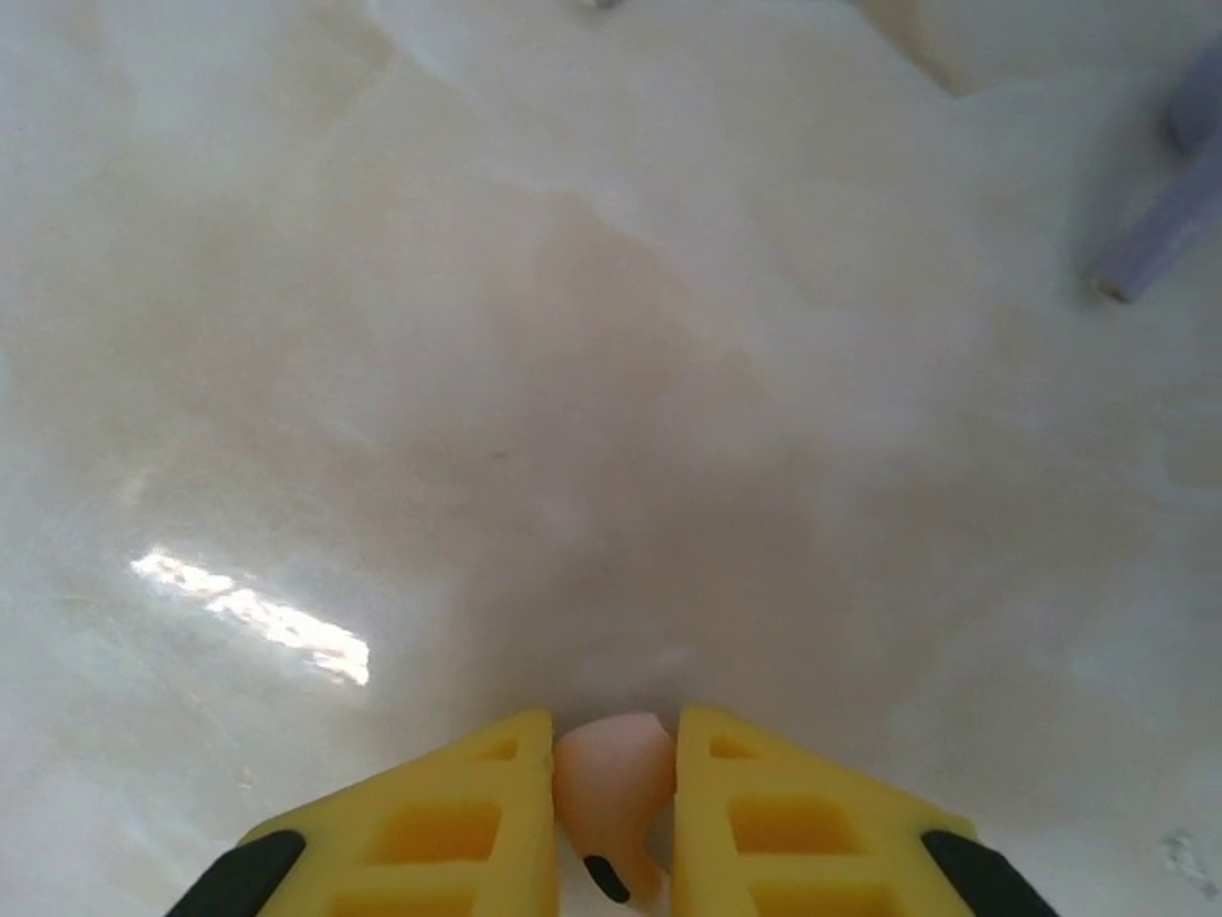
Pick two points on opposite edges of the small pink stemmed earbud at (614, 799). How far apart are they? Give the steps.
True span ≈ 1.9 cm
Endpoints: (614, 717), (614, 872)
Apparent span = 872 - 717 = 155 px
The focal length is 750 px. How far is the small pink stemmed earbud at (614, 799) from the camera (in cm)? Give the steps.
Depth = focal length * true span / apparent span = 750 * 1.9 / 155 = 9.2 cm
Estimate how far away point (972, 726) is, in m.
0.10
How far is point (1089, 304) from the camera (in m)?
0.09
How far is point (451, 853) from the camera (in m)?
0.07
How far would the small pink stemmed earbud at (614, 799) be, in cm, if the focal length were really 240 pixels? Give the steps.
Depth = focal length * true span / apparent span = 240 * 1.9 / 155 = 2.9 cm
